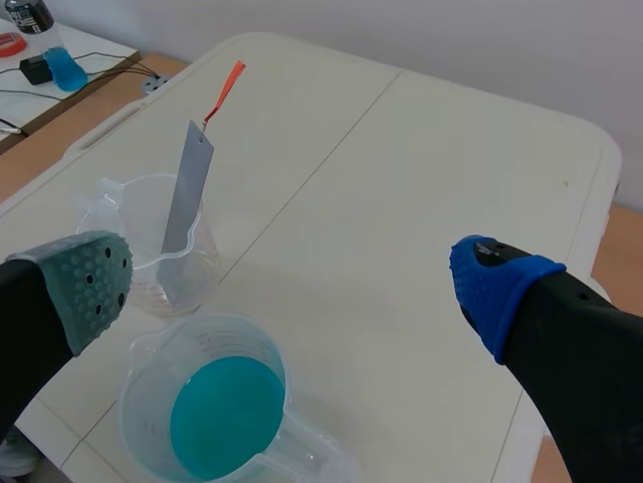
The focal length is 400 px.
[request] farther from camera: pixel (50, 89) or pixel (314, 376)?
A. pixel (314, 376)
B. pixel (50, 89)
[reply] B. pixel (50, 89)
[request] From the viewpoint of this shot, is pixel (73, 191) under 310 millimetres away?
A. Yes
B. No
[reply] B. No
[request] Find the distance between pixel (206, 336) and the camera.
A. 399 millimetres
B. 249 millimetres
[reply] B. 249 millimetres
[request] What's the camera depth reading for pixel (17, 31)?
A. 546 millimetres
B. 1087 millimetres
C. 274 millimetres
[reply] B. 1087 millimetres
